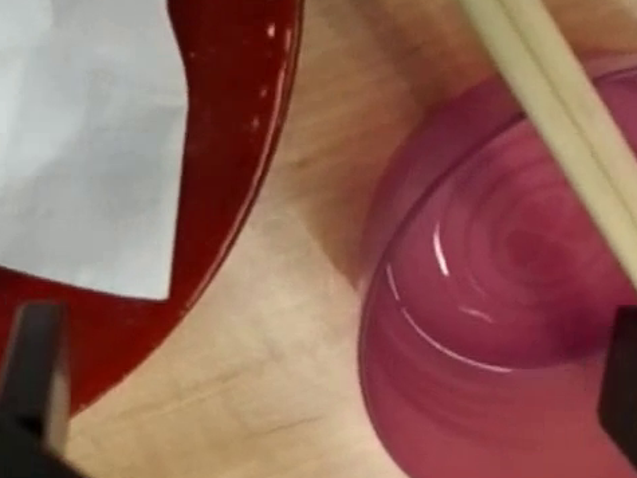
In this image, the depth of the chopsticks seen at (526, 63) is roughly 18.6 centimeters.
In the real scene, the spot at (50, 242) and the chopsticks seen at (526, 63) are separated by 11.0 centimeters, point to point.
Going straight from the spot at (409, 196) to the spot at (310, 82) covers 4.2 centimeters.
Between the spot at (310, 82) and the spot at (500, 318), the one lying at greater depth is the spot at (500, 318).
From the lens, the spot at (50, 242) is about 22.2 centimeters away.
The camera sees the spot at (565, 151) at a depth of 19.6 centimeters.
